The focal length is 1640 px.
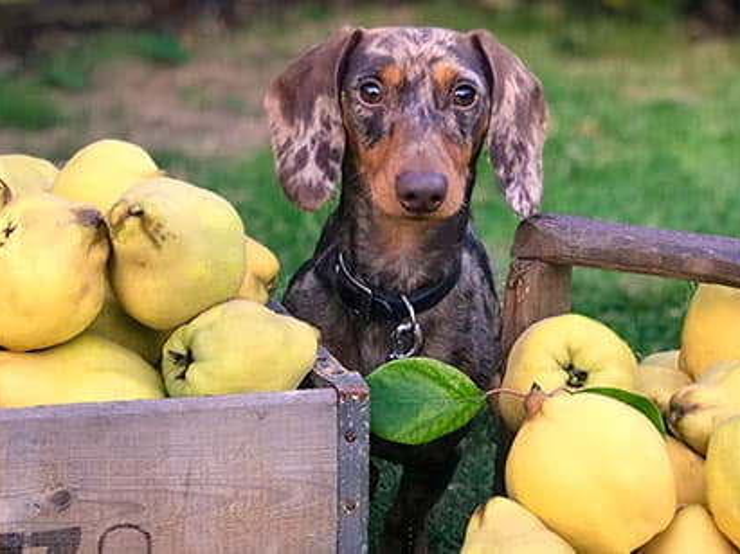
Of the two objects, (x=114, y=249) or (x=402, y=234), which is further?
(x=402, y=234)

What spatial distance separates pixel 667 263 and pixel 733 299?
0.12 meters

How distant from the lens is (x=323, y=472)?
2.10m

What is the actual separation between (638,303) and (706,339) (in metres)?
2.23

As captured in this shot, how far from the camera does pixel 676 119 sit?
23.4ft

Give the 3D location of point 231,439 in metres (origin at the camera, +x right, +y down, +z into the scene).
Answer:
(-0.17, 0.20, 2.03)

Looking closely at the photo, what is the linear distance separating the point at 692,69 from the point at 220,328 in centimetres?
630

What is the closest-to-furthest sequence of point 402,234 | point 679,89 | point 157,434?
point 157,434, point 402,234, point 679,89

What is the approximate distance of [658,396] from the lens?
99.5 inches

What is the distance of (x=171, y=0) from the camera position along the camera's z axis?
341 inches

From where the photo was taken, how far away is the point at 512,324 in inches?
112

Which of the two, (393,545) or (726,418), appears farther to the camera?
(393,545)

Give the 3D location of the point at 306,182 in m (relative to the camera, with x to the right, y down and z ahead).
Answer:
(-0.12, -0.18, 3.07)

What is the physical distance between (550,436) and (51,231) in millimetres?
698

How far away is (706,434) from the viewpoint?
2.31 meters

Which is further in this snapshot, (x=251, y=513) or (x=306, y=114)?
(x=306, y=114)

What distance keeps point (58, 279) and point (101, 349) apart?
143 mm

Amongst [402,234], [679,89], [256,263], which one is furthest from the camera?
[679,89]

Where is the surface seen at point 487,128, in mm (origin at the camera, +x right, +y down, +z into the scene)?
(220, -280, 3105)

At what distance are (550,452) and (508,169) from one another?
102 centimetres

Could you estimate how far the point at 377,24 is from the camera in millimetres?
8575

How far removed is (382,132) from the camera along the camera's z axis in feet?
9.73

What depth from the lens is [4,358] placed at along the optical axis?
2.07 meters
